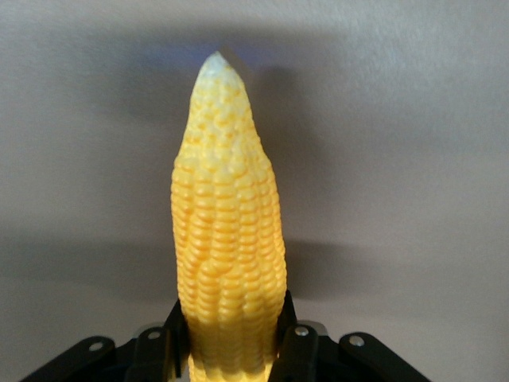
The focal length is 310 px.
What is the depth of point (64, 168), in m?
0.143
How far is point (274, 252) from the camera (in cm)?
11.9
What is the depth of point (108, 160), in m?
0.139
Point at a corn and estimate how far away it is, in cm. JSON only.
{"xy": [225, 198], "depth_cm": 10.5}
